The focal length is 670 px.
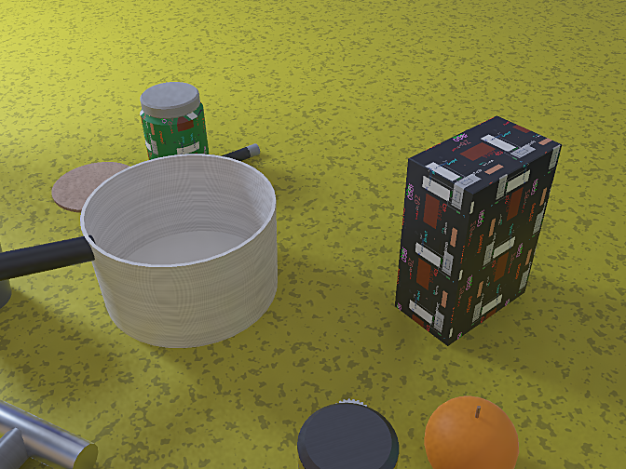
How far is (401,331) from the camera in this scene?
0.590 metres

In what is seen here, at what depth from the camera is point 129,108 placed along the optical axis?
0.933 meters

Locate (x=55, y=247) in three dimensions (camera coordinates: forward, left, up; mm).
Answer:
(530, 207, -10)

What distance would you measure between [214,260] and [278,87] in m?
0.511

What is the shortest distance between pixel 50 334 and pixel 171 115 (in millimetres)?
273

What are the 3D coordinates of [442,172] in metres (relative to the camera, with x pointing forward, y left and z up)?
(0.499, -0.097, 0.046)

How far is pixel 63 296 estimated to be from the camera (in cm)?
62.9

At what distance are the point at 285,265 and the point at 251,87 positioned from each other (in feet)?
1.344

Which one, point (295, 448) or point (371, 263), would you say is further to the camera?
point (371, 263)

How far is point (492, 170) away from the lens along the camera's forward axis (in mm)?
500

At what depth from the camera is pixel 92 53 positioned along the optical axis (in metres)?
1.089

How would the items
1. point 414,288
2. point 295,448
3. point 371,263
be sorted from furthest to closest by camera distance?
point 371,263, point 414,288, point 295,448

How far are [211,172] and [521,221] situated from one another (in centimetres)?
29.4

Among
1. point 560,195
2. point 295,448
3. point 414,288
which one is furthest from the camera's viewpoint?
point 560,195

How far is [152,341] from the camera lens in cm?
57.5

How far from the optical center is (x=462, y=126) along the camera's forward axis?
880mm

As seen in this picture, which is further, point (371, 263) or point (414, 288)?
point (371, 263)

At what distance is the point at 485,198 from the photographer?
0.492 meters

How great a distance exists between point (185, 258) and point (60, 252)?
0.511 ft

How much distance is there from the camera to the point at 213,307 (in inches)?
21.82

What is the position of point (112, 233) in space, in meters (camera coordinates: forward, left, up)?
(0.635, 0.193, 0.001)

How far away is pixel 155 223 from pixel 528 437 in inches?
15.82
